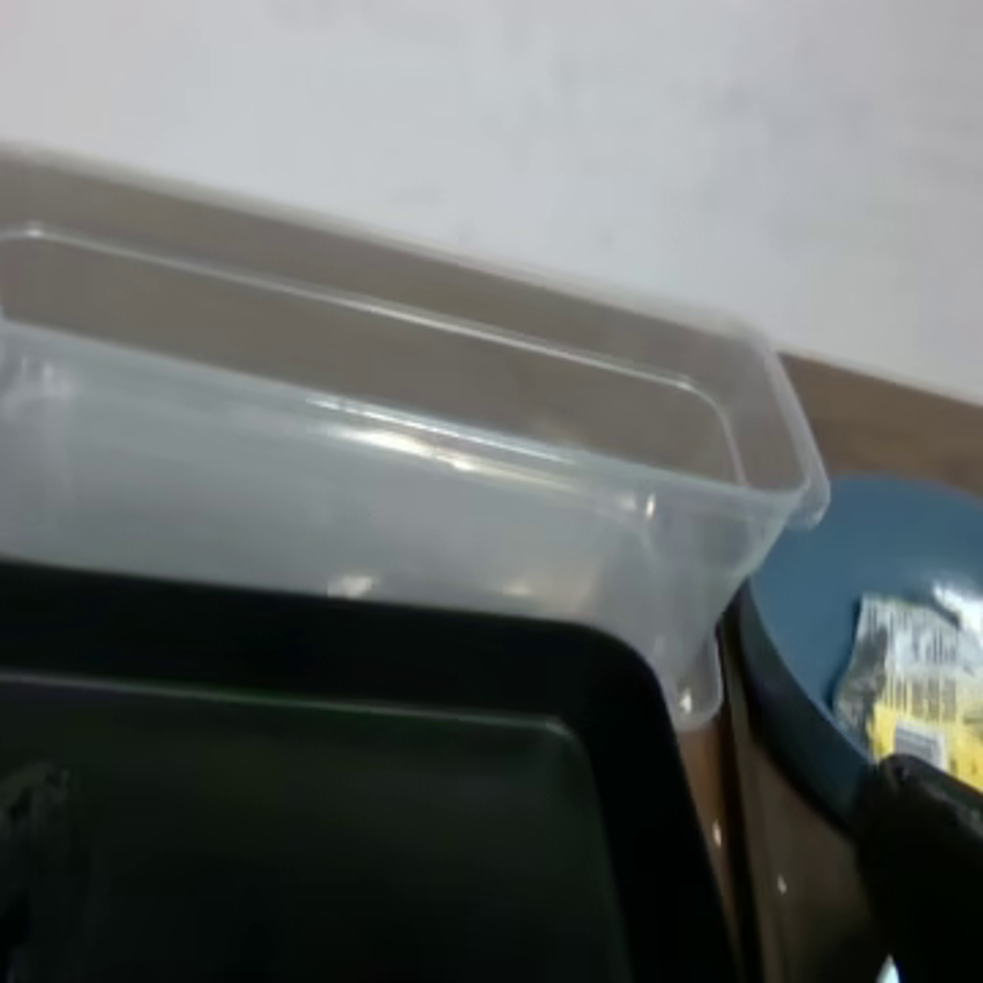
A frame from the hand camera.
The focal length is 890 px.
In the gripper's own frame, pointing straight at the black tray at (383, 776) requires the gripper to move down.
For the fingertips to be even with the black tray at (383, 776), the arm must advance 13.9 cm.
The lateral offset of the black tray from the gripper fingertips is 2.5 cm to the left.
